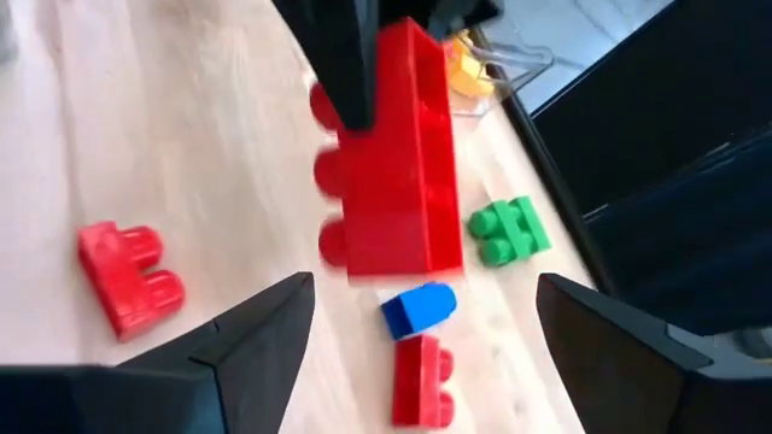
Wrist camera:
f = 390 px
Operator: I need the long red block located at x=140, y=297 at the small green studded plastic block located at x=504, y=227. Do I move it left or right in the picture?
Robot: right
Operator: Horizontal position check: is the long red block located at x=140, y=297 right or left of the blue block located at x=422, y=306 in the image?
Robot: left
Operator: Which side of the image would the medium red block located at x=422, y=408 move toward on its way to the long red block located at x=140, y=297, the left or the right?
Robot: left
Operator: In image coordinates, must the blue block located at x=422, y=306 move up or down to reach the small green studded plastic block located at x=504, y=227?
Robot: up
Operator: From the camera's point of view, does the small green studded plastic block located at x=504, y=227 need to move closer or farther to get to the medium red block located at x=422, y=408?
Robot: closer
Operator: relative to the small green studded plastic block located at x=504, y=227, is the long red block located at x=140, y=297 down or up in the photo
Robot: down
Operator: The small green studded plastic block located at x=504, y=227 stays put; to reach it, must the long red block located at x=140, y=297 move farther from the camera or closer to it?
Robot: farther
